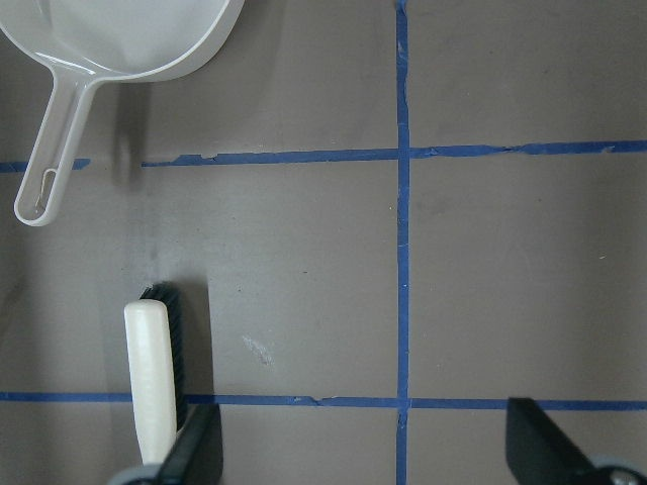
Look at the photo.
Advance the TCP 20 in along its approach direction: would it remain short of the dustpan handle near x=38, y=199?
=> No.
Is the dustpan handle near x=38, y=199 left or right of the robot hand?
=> Left.
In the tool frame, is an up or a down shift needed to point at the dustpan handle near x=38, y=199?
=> Up.
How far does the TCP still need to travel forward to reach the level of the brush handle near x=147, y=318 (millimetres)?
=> About 253 mm.
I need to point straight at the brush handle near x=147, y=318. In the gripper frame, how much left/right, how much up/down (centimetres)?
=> 17.1 cm to the left and 3.8 cm down.
